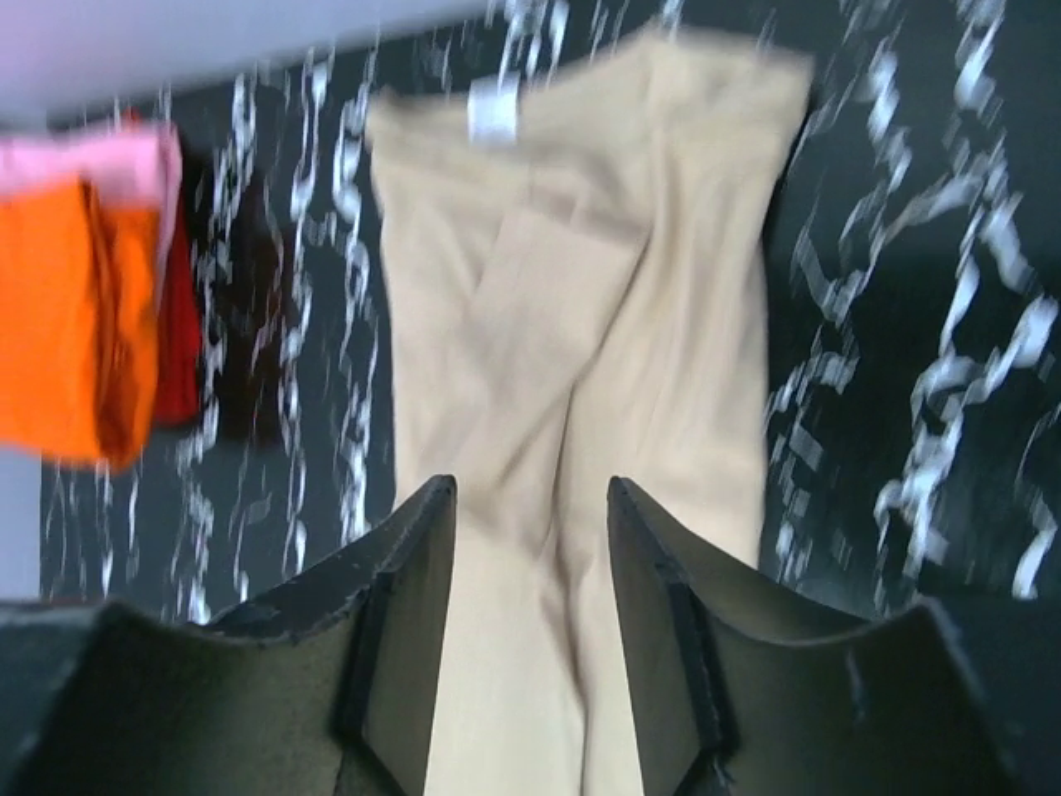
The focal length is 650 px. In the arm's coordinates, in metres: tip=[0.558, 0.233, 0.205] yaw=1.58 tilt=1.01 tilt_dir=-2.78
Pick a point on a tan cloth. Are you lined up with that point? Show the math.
Tan cloth: at (572, 269)
Going straight down, the gripper lands at: (714, 460)
Offset right in the image: about -0.066 m
Offset up in the image: about 0.097 m
Image right, in the arm's axes = (cos(yaw), sin(yaw)) = (cos(1.58), sin(1.58)) = (-0.009, 1.000)
Image up, in the arm's axes = (-sin(yaw), cos(yaw)) = (-1.000, -0.009)
Move = offset right * image right + offset up * image up = -0.066 * (-0.009, 1.000) + 0.097 * (-1.000, -0.009) = (-0.096, -0.067) m
New position = tip + move = (0.558, 0.233) + (-0.096, -0.067) = (0.462, 0.166) m
Distance to move = sqrt((-0.096)^2 + (-0.067)^2) = 0.117 m
Lined up (within 0.02 m)? 0.117 >= 0.02, so no
